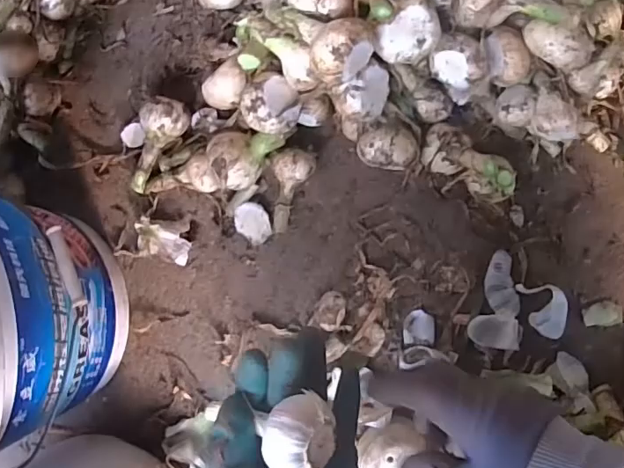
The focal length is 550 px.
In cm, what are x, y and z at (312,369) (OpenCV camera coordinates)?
(-0.1, 8.3, 33.0)

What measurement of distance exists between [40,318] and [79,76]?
349 millimetres

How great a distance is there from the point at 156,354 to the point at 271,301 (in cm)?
15.1

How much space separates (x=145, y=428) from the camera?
1.933 ft

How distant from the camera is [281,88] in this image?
496 mm

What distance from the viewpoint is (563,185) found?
0.55 m

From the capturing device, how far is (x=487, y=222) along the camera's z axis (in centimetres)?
54.8

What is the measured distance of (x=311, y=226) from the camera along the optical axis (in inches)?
22.94

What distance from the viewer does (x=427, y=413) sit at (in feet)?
1.02

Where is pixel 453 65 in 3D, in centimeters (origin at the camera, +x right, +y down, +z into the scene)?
(12.7, -16.0, 47.9)

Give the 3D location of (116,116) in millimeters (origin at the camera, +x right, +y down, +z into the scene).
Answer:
(-237, -146, 619)

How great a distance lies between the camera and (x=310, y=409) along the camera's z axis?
29.6cm

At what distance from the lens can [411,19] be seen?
1.457 ft

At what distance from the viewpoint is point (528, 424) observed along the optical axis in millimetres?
285
